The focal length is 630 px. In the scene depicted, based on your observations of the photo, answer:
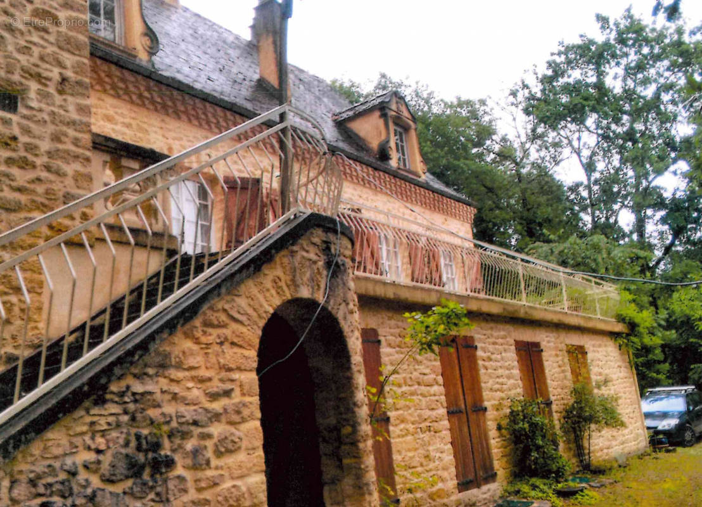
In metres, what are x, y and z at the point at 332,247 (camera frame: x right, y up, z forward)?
(-0.14, 0.05, 4.89)

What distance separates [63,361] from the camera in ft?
10.1

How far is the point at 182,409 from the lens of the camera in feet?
11.4

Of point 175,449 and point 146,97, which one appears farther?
point 146,97

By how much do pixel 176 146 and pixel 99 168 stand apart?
4026 mm

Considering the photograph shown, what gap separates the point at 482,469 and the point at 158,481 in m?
6.19

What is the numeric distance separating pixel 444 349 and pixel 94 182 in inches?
196

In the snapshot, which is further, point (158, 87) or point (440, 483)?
point (158, 87)

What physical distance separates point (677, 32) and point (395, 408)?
25.1 metres

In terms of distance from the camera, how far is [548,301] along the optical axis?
1235cm

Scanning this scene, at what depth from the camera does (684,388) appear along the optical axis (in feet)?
58.2

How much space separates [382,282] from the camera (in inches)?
293

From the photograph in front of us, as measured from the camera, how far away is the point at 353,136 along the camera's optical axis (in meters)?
14.5

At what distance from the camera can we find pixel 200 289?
3725 mm

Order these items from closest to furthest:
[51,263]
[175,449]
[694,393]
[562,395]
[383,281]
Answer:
[175,449], [51,263], [383,281], [562,395], [694,393]

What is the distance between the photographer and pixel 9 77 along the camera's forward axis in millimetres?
4805

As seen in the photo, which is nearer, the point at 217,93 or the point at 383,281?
the point at 383,281

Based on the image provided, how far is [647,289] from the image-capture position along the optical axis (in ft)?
71.1

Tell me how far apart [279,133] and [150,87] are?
492cm

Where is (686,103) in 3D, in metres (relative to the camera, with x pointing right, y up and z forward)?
(2.17, 0.97, 4.10)

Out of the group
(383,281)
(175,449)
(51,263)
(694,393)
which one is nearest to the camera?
(175,449)

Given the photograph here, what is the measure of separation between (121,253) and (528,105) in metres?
24.7

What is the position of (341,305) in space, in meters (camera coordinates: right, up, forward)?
(-0.08, -0.40, 4.86)
